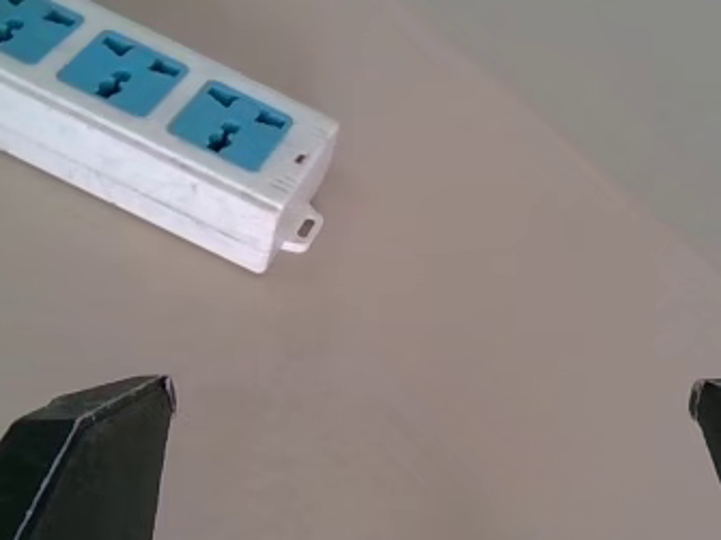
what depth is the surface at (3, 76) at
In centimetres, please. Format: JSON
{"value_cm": 27.2}
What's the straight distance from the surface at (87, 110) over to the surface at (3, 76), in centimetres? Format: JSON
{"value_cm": 2.9}
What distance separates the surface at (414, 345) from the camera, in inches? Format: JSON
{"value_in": 12.1}
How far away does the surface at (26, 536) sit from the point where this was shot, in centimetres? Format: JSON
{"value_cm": 6.3}
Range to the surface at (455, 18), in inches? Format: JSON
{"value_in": 16.8}
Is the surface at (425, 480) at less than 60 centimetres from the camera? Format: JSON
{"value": true}
